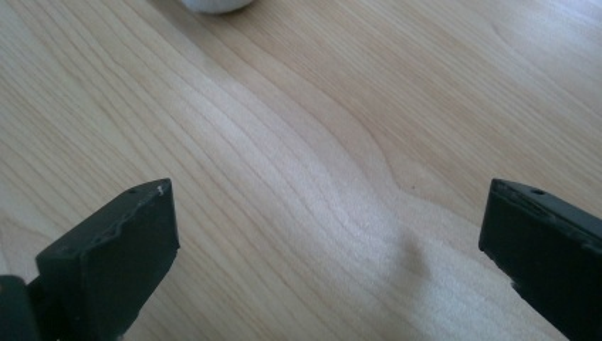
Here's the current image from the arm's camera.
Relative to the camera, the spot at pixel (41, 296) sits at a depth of 2 in.
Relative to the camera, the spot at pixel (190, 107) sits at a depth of 6 in.
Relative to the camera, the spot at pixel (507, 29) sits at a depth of 6 in.
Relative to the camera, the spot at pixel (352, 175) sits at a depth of 5 in.
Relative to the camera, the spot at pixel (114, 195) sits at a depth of 5 in.
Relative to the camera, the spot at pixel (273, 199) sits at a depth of 5 in.
